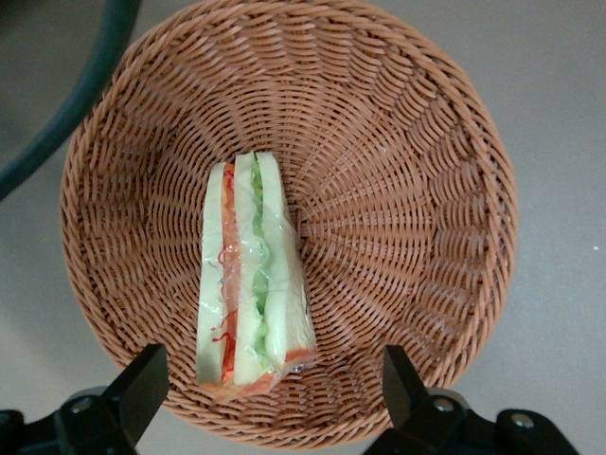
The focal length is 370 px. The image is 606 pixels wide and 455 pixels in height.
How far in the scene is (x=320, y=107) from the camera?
25.8 centimetres

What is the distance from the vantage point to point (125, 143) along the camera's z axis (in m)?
0.26

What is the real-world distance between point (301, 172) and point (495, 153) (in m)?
0.12

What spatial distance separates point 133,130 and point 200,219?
0.08 meters

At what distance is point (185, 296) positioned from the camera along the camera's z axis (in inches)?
11.54

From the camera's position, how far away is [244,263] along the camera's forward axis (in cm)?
19.9

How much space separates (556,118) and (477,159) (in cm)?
9.2

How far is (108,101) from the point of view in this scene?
0.769 feet

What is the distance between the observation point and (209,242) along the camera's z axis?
213 millimetres

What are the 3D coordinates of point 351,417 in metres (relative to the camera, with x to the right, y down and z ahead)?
(0.031, 0.124, 0.245)

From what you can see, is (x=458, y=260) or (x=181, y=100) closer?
(x=458, y=260)

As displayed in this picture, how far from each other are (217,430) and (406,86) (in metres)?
0.26

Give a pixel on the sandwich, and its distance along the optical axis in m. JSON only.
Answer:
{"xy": [251, 284], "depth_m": 0.191}

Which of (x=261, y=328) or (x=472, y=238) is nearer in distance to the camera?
(x=261, y=328)

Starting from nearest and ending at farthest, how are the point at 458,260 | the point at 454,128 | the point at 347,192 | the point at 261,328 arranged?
the point at 261,328, the point at 454,128, the point at 458,260, the point at 347,192

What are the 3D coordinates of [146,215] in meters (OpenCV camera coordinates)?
(-0.125, -0.013, 0.287)

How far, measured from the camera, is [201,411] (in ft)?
0.84

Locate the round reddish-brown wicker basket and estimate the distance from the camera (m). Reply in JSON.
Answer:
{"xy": [417, 189], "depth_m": 0.257}

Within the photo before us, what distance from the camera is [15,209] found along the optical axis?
0.32 meters
